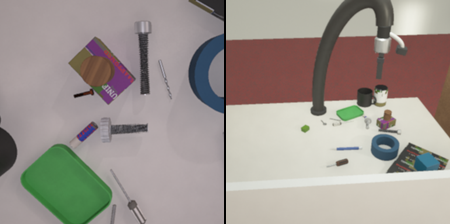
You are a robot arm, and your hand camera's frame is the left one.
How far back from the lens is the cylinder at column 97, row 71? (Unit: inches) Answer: 11.6 in
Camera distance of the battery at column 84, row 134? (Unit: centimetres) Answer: 38.7 cm
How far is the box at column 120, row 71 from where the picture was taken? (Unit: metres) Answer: 0.336 m
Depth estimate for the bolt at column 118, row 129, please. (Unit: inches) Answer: 14.4 in
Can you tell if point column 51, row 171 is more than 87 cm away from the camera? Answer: no
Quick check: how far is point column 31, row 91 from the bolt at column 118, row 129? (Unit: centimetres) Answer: 15.0 cm
